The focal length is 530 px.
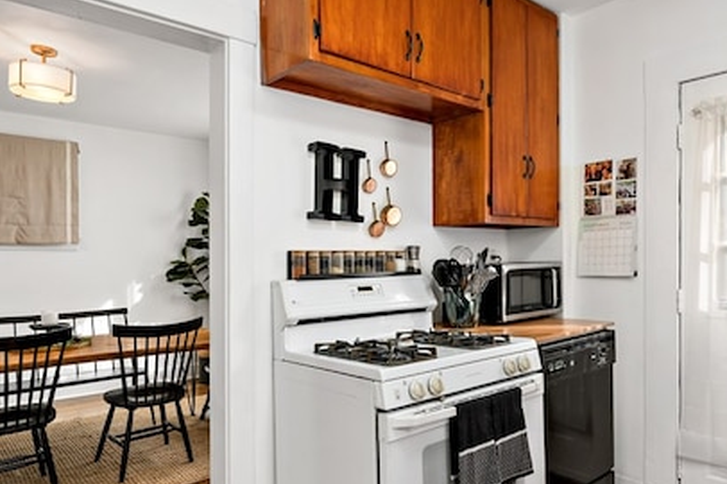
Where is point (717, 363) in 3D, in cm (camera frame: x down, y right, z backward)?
(57, 168, -239)

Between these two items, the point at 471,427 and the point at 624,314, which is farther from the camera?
the point at 624,314

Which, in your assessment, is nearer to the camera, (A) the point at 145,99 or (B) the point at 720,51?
(B) the point at 720,51

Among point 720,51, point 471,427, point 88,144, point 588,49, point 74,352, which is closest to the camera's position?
point 471,427

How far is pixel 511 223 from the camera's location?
9.09 feet

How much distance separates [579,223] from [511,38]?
109cm

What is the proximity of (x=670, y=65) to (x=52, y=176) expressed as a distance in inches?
208

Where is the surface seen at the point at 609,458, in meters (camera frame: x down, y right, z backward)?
(1.12, 1.28, -2.61)

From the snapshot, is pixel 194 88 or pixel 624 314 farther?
pixel 194 88

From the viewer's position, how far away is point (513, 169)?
275 cm

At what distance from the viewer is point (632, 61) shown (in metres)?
2.82

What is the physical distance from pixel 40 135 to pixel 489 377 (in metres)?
5.17

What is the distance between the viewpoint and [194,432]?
4232mm

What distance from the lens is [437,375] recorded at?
1783 millimetres

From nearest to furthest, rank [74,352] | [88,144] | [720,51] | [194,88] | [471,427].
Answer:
1. [471,427]
2. [720,51]
3. [74,352]
4. [194,88]
5. [88,144]

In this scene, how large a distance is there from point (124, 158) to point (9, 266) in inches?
59.7

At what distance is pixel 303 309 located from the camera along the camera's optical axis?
2159mm

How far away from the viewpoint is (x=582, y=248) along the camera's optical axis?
299 cm

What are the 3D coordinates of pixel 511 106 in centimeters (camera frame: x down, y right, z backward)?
(-69, 77, -276)

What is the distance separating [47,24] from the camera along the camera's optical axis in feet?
10.9

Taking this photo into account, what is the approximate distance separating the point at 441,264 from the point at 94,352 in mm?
2352

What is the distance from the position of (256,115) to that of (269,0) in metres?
0.44

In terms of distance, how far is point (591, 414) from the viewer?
2513mm
